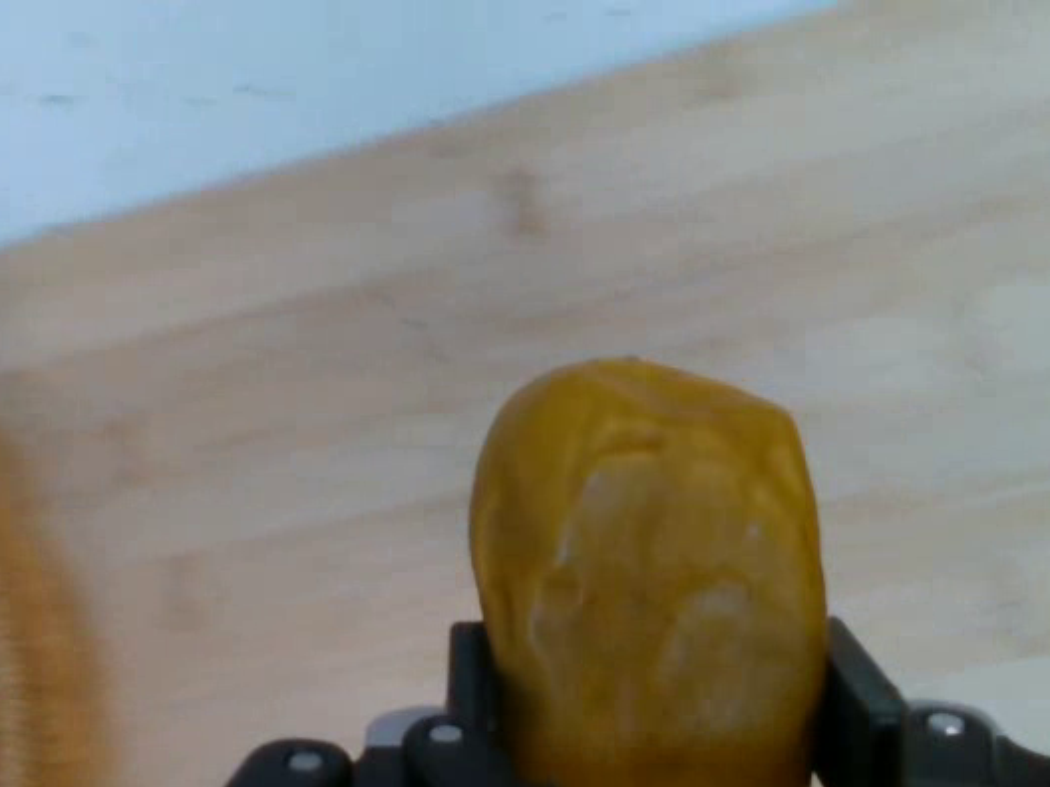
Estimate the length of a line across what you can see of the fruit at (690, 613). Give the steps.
Physical span: about 4.4 cm
Edge pixels: (485, 623), (823, 608)
Apparent span = sqrt((823 - 485)^2 + (623 - 608)^2) = 338 px
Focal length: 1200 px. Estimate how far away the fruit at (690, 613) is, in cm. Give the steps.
Distance = focal length * physical span / apparent span = 1200 * 4.4 / 338 = 15.6 cm
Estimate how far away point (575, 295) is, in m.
0.366
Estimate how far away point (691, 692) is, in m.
0.152
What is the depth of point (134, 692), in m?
0.372
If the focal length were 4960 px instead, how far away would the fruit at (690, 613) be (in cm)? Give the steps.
Distance = focal length * physical span / apparent span = 4960 * 4.4 / 338 = 64.6 cm
